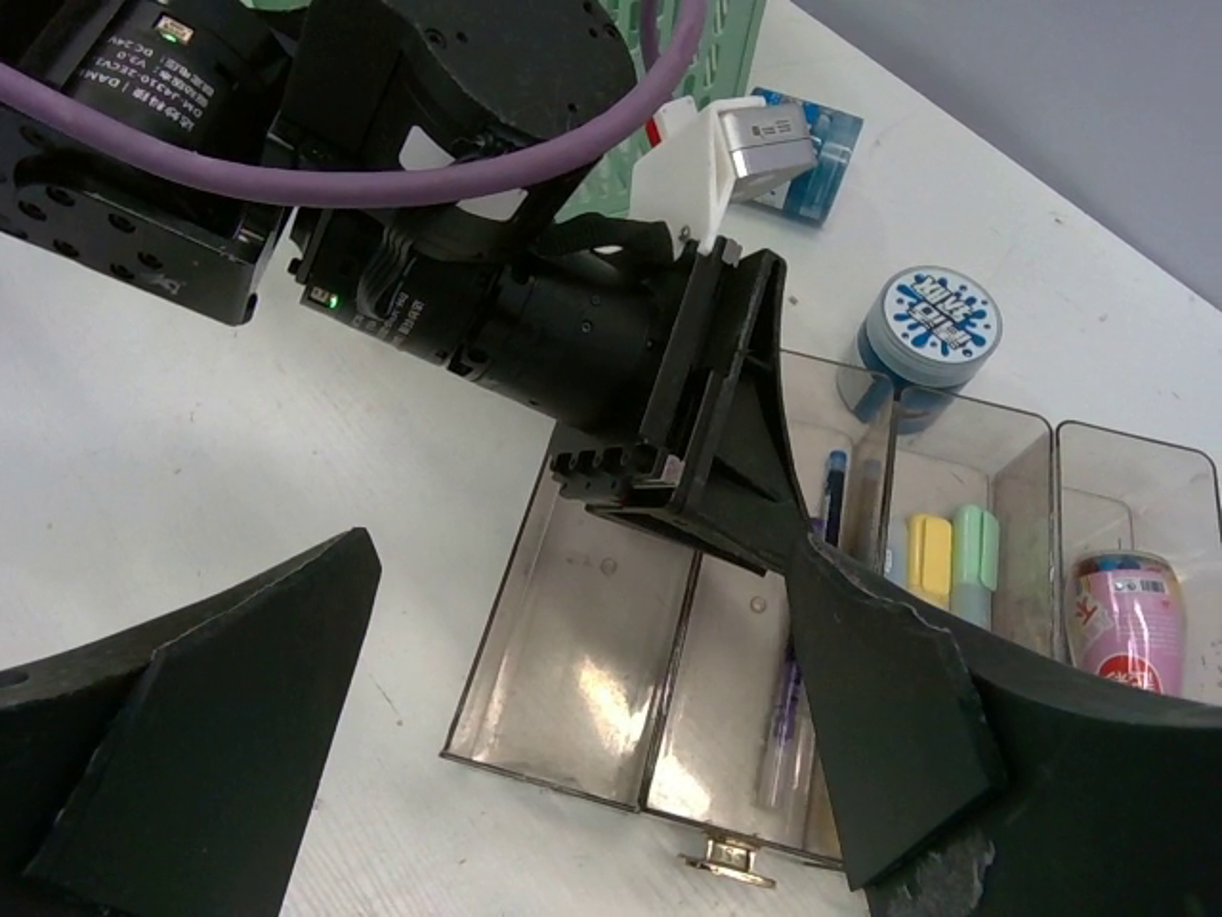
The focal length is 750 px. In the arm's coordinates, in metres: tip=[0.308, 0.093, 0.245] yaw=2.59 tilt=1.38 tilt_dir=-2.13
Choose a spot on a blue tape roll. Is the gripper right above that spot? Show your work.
Blue tape roll: at (936, 316)
Where the gripper would land: (566, 733)
Gap right in the picture ≈ 0.180 m
Gap up in the picture ≈ 0.194 m
Picture right, in the arm's axes = (cos(yaw), sin(yaw)) = (cos(2.59), sin(2.59)) = (-0.852, 0.524)
Picture up, in the arm's axes = (-sin(yaw), cos(yaw)) = (-0.524, -0.852)
Move = gap right · picture right + gap up · picture up = 0.180 · (-0.852, 0.524) + 0.194 · (-0.524, -0.852) = (-0.255, -0.071) m
Goal = tip + move = (0.308, 0.093) + (-0.255, -0.071) = (0.053, 0.022) m
Length of the move = √((-0.255)² + (-0.071)²) = 0.265 m
Lined up (within 0.02 m)? 0.265 ≥ 0.02, so no
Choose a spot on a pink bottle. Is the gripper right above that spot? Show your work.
Pink bottle: at (1127, 612)
Where the gripper would land: (566, 733)
Gap right in the picture ≈ 0.258 m
Gap up in the picture ≈ 0.051 m
Picture right, in the arm's axes = (cos(yaw), sin(yaw)) = (cos(2.59), sin(2.59)) = (-0.852, 0.524)
Picture up, in the arm's axes = (-sin(yaw), cos(yaw)) = (-0.524, -0.852)
Move = gap right · picture right + gap up · picture up = 0.258 · (-0.852, 0.524) + 0.051 · (-0.524, -0.852) = (-0.247, 0.092) m
Goal = tip + move = (0.308, 0.093) + (-0.247, 0.092) = (0.061, 0.185) m
Length of the move = √((-0.247)² + 0.092²) = 0.264 m
Lined up (within 0.02 m)? 0.264 ≥ 0.02, so no
